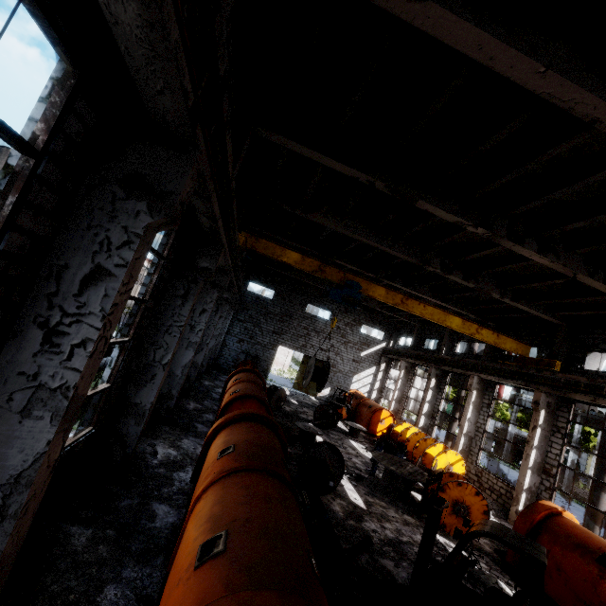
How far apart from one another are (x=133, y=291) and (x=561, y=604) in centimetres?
7311

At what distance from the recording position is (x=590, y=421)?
37594 mm

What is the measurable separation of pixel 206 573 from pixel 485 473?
19.3m

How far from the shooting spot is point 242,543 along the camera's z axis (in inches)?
149

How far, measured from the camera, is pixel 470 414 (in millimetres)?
19125

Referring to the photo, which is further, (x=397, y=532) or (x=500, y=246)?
(x=500, y=246)

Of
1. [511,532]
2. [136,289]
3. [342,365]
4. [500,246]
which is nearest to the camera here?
[511,532]

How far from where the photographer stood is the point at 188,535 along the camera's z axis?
4.59m

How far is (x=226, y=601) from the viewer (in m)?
2.96

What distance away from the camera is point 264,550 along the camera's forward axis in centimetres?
370

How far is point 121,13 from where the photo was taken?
7.25 feet

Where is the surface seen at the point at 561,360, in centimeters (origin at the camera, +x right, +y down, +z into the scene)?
(1309, 290, 1532)

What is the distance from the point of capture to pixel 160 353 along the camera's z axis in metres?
7.76

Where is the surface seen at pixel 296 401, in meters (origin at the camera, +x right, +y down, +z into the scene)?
(-0.52, 8.44, 25.84)

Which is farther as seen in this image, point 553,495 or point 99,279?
point 553,495

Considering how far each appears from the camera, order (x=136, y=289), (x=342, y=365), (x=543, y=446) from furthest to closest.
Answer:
(x=136, y=289)
(x=342, y=365)
(x=543, y=446)

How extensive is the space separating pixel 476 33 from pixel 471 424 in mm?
20209

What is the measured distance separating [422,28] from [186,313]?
7532 millimetres

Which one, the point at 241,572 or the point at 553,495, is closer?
the point at 241,572

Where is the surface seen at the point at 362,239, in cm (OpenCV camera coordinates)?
(272, -293, 1391)

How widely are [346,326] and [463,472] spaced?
18.1m

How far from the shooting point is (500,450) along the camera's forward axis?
3897 centimetres

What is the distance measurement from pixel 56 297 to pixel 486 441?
59.6 m
